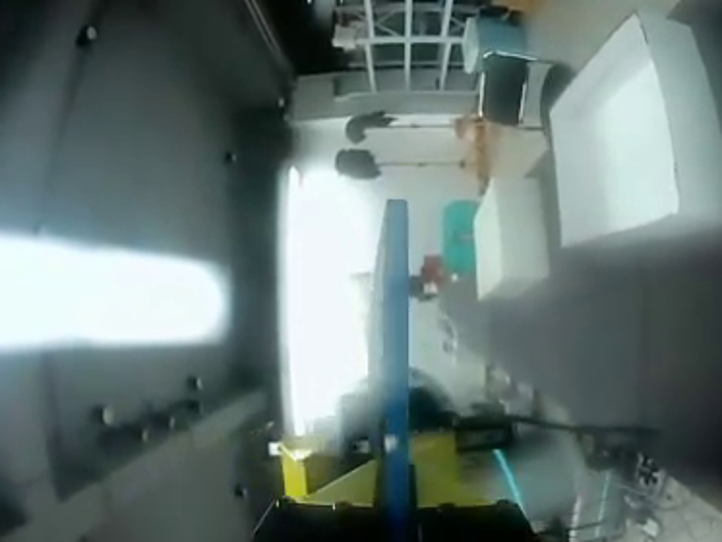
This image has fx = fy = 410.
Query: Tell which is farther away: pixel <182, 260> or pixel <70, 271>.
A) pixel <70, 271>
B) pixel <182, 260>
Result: B
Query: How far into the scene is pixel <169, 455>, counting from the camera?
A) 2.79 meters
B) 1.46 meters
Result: A
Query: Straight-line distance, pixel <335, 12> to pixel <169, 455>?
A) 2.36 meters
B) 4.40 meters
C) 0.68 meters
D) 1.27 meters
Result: B
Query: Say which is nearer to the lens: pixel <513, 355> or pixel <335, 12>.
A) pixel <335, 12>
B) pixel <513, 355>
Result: B
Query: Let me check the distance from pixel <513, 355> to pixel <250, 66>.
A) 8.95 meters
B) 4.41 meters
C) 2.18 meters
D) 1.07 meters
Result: B
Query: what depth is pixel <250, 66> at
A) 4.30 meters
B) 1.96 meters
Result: A
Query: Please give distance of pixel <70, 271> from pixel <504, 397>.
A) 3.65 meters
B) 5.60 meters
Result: A
